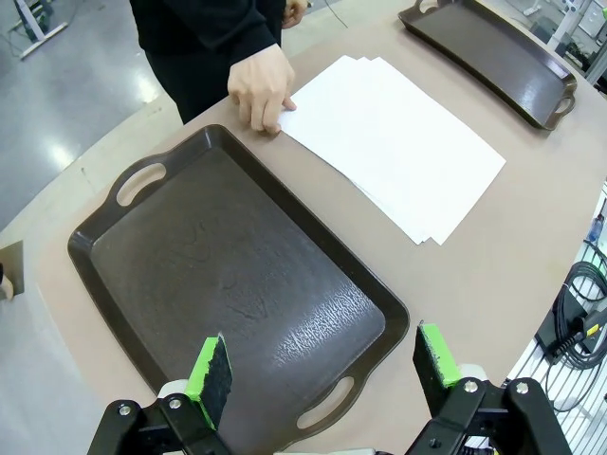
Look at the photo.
For this photo, is the surface at column 24, row 283 or the surface at column 240, row 383 closer to the camera? Tell me briefly.
Answer:
The surface at column 240, row 383 is closer to the camera.
For this photo, is the surface at column 349, row 434 or the surface at column 276, row 97 closer to the camera? Tell me briefly.
Answer:
The surface at column 349, row 434 is closer to the camera.
For this photo, is the surface at column 120, row 166 or the surface at column 311, row 104 closer to the camera? Tell me briefly.
Answer:
The surface at column 311, row 104 is closer to the camera.
The surface at column 423, row 32 is how far from the camera? Roughly is fine. Tell me briefly.
Answer:
Maybe 56 centimetres.
Q: distance between the surface at column 24, row 283 and the surface at column 276, row 97? Roughly is fine. Tell me briefly.
Answer:
Approximately 153 centimetres.
